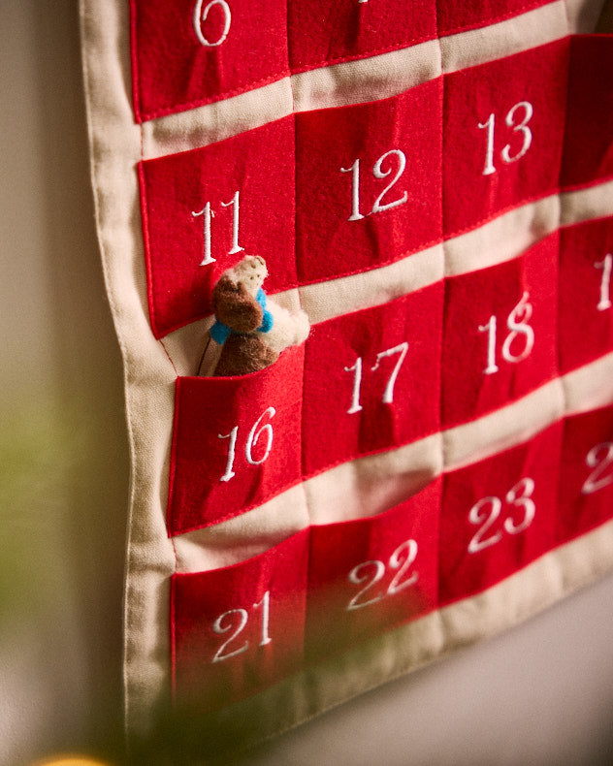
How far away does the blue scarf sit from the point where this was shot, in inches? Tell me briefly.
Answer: The camera is 21.4 inches from the blue scarf.
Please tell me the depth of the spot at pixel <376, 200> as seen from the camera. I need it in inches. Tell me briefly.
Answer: Around 23.0 inches.
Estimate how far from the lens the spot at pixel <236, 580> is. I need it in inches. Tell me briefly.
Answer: 24.0 inches from the camera.
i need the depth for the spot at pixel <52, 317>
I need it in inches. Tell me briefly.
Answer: The depth is 21.4 inches.
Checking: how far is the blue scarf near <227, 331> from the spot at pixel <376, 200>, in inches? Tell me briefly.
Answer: I get 4.2 inches.
